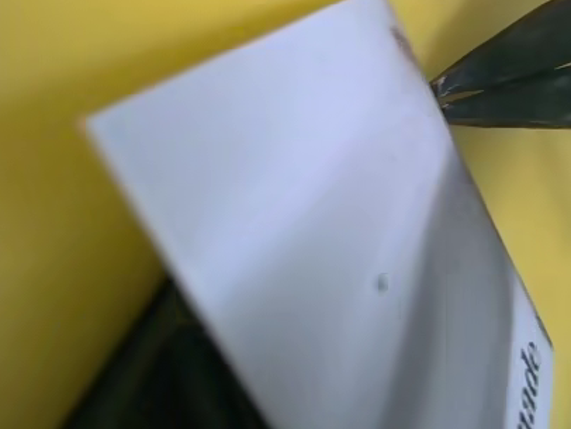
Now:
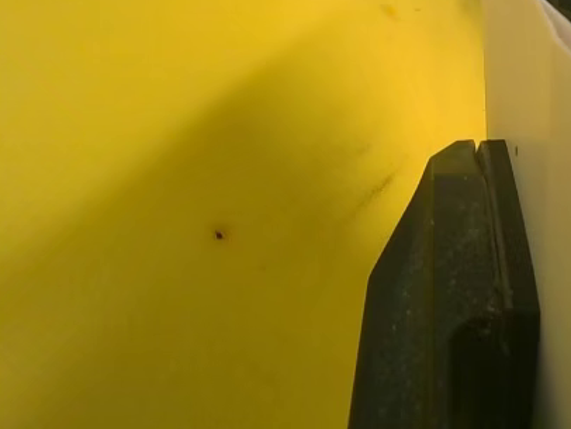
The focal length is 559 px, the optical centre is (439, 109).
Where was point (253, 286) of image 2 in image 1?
hidden
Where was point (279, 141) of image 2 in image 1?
hidden
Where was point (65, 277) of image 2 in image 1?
out of view
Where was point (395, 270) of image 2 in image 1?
on the gripper
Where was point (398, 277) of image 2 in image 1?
on the gripper
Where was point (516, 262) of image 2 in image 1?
on the gripper
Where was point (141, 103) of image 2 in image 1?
out of view
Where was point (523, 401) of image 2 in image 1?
on the gripper
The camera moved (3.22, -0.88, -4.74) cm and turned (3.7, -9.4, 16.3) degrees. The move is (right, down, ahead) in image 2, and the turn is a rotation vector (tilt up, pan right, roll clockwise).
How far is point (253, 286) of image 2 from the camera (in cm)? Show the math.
Match in image 1: hidden, so can't triangulate
Estimated depth ~ 11.6 cm
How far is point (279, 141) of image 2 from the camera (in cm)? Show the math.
Match in image 1: hidden, so can't triangulate
Estimated depth ~ 13.7 cm
